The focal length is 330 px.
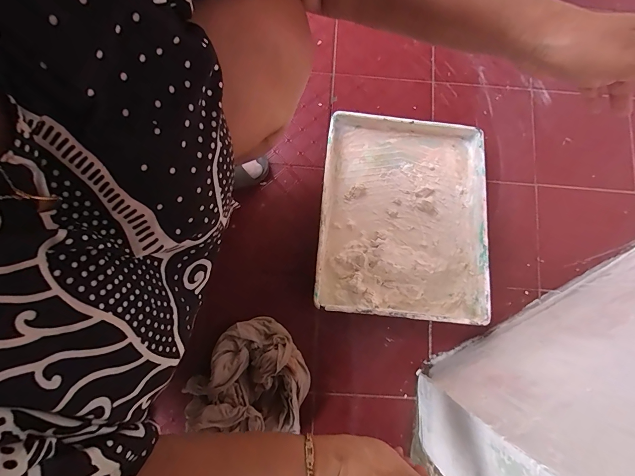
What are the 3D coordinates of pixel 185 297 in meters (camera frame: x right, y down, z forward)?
(-0.109, 0.049, 0.273)

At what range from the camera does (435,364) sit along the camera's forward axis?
58.0 centimetres

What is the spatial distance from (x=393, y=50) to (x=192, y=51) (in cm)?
58.6

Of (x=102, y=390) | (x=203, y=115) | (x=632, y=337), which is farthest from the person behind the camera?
(x=632, y=337)

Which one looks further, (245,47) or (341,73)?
(341,73)

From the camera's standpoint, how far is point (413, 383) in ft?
1.904

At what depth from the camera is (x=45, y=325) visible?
169 millimetres

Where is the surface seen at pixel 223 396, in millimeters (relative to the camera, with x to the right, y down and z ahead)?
(-150, 252, 526)

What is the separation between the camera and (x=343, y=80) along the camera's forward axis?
677 millimetres

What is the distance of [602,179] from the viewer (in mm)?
647

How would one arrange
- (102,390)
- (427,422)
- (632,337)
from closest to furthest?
(102,390) < (632,337) < (427,422)

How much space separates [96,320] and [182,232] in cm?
7.5

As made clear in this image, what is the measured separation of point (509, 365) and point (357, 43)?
2.091 feet

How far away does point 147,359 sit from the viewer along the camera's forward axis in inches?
8.78

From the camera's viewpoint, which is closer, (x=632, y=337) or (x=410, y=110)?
(x=632, y=337)

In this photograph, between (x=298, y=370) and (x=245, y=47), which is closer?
(x=245, y=47)

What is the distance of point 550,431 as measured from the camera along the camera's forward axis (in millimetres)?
316

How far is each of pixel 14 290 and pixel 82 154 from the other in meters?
0.080

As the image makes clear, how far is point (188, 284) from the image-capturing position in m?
0.283

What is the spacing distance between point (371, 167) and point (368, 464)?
0.461 metres

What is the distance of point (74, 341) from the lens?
0.594 feet

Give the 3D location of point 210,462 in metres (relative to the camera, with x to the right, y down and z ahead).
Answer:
(-0.094, 0.196, 0.290)
